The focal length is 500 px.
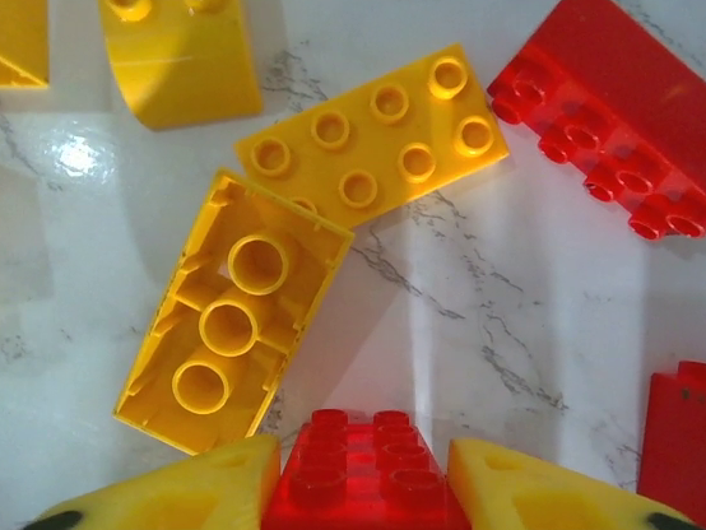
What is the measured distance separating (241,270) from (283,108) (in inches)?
1.96

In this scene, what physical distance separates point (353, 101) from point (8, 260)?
10.0 centimetres

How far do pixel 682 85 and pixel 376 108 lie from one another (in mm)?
67

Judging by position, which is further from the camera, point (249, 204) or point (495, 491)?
point (249, 204)

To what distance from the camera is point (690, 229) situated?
0.385 feet

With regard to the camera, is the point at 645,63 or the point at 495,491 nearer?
the point at 495,491

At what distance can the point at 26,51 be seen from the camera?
123 millimetres

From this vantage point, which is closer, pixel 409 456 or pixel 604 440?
pixel 409 456

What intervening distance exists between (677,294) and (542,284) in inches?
1.54

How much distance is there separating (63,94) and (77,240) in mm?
39

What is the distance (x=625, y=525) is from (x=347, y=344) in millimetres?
84

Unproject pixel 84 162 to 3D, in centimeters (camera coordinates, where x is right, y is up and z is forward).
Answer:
(-7.1, 2.7, 13.4)

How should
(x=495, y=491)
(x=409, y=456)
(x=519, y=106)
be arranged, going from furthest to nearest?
(x=519, y=106) > (x=409, y=456) > (x=495, y=491)

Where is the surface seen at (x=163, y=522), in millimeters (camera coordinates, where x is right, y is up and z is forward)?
(-27, -37, 72)

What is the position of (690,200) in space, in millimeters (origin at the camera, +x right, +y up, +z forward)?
(76, 15, 111)

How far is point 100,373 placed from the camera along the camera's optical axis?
0.13 m

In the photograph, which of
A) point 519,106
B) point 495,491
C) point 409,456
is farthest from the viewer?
point 519,106

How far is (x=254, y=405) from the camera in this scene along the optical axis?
4.66 inches

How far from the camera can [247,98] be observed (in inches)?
5.06

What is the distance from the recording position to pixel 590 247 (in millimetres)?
138

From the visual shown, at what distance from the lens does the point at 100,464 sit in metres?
0.13

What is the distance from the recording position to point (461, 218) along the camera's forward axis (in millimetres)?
137

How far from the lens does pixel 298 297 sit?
114 millimetres
